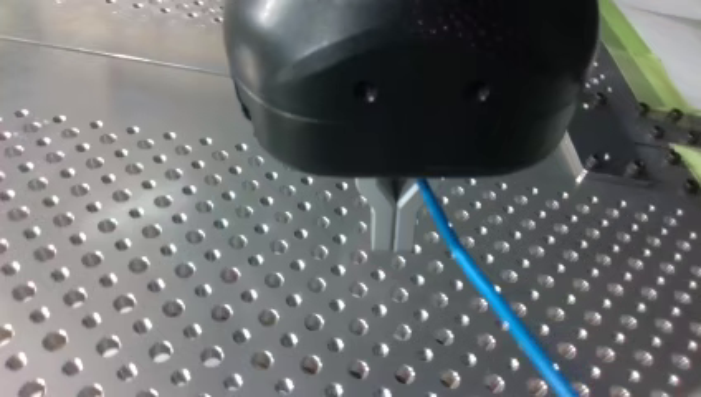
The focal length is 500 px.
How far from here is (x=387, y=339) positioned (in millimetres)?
223

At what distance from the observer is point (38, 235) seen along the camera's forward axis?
0.23 meters

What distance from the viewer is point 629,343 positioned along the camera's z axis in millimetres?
247

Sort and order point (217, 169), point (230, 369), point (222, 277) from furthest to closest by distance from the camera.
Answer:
point (217, 169) > point (222, 277) > point (230, 369)

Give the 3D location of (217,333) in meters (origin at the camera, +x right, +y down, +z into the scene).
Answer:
(-0.058, 0.050, 0.212)

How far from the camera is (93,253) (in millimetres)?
227

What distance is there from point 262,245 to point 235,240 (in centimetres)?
1.3

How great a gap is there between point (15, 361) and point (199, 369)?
0.221 feet

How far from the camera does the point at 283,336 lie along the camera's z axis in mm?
217

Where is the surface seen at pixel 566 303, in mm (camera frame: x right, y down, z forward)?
(107, 45, 256)

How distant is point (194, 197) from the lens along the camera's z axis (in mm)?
260

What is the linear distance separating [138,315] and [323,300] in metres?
0.08

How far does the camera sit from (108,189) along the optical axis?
25.3 cm

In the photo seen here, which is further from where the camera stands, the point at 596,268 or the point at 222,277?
the point at 596,268

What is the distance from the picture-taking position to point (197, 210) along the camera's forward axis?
0.26 meters

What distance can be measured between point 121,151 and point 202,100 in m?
0.06

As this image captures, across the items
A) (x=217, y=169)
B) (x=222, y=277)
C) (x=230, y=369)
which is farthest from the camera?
(x=217, y=169)

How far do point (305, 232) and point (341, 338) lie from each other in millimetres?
62

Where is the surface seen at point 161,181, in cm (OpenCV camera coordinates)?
(-10.2, -1.7, 26.4)

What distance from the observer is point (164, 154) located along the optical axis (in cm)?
27.7

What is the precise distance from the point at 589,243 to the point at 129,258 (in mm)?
244

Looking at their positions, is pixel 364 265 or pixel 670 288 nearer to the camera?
pixel 364 265

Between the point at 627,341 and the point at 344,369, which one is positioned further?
the point at 627,341
